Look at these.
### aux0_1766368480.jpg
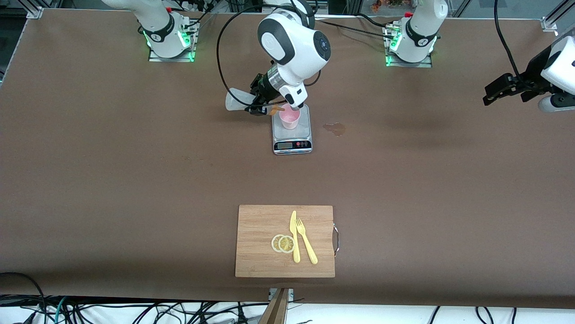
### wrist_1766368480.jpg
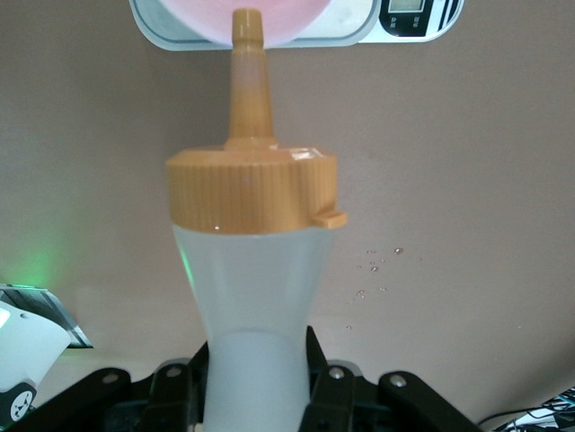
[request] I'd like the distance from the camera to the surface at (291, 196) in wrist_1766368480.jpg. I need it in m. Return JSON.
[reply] {"answer_m": 0.087}
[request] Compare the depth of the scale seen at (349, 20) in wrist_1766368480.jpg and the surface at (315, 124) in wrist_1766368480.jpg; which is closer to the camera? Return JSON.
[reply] {"answer": "scale seen at (349, 20) in wrist_1766368480.jpg"}
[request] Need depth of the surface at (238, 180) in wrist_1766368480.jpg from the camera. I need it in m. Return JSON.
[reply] {"answer_m": 0.082}
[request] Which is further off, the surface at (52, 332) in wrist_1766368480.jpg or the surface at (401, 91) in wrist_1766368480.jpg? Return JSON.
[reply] {"answer": "surface at (52, 332) in wrist_1766368480.jpg"}
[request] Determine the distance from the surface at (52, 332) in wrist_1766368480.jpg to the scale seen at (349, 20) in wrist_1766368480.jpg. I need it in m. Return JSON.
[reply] {"answer_m": 0.596}
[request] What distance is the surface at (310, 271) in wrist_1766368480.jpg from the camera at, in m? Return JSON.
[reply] {"answer_m": 0.327}
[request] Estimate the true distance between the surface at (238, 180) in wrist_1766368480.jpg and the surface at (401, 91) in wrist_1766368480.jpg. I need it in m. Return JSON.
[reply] {"answer_m": 0.233}
